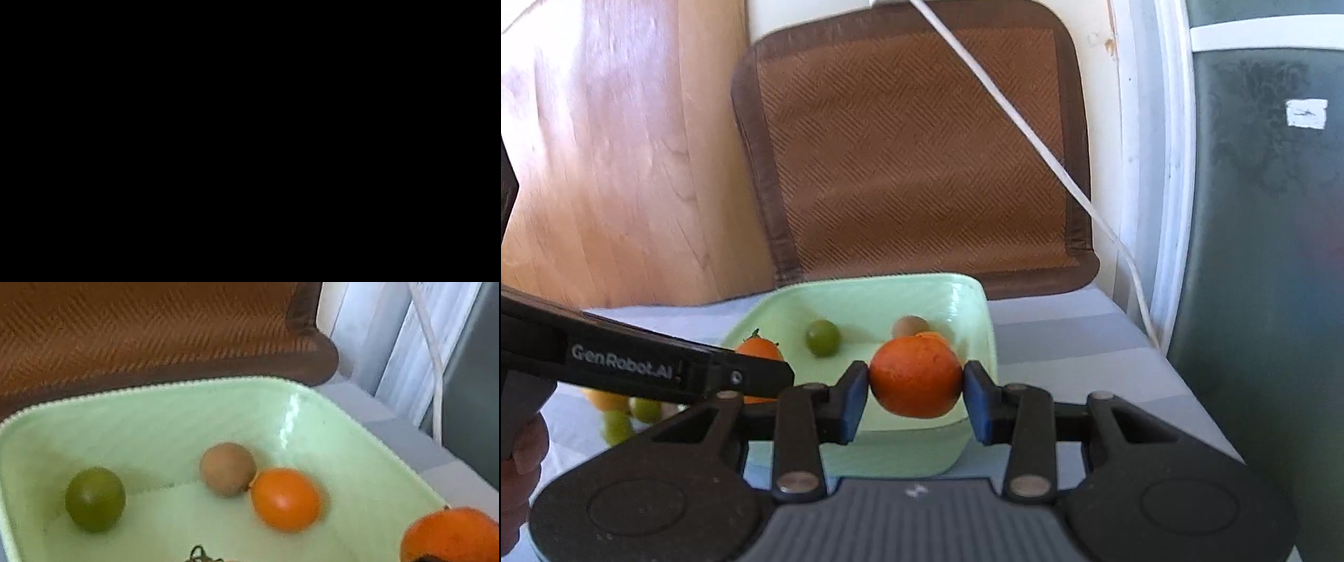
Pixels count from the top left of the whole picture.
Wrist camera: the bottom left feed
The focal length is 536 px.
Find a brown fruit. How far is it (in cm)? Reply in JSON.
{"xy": [227, 469], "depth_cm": 26.7}
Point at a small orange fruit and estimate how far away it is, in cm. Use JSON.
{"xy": [285, 499], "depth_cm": 25.4}
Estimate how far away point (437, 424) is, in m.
0.408
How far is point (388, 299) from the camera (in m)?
0.483
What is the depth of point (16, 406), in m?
0.310
